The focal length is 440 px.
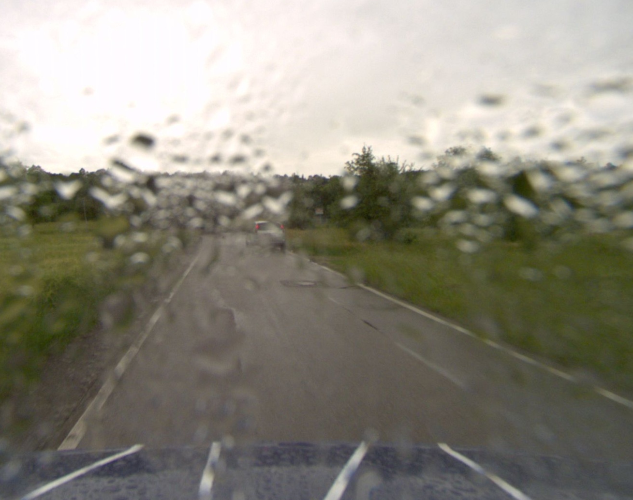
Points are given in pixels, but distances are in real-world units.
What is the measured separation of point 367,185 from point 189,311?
1877cm

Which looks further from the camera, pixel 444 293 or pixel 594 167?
pixel 594 167

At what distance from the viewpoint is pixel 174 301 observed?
8793 mm

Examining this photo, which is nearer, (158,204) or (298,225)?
(298,225)

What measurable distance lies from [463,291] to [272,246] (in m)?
12.6

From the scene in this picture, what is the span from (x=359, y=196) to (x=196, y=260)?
11406 millimetres

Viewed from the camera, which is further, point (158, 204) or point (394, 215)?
point (158, 204)

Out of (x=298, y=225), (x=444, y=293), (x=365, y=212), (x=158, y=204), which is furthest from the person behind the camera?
(x=158, y=204)

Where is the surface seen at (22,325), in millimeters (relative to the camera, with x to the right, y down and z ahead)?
(-3776, 992, 5049)

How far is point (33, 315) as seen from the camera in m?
5.45

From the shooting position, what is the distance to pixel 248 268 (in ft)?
50.5

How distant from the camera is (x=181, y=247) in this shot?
20871 mm

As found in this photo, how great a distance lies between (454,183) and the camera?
87.1 m

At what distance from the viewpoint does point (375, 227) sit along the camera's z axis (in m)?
26.1

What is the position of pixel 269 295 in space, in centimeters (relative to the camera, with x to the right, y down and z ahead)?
(-119, 105, 1030)

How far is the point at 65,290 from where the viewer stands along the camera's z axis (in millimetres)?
6369

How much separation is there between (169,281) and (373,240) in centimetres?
1633

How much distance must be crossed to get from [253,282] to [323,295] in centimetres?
237

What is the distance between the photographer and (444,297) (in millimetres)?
8333

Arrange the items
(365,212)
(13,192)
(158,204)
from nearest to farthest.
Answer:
1. (365,212)
2. (158,204)
3. (13,192)

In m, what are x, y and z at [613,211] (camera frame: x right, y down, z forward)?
(36.81, -5.35, 66.92)

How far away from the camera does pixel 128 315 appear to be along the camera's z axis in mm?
7282

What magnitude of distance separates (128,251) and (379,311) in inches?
361
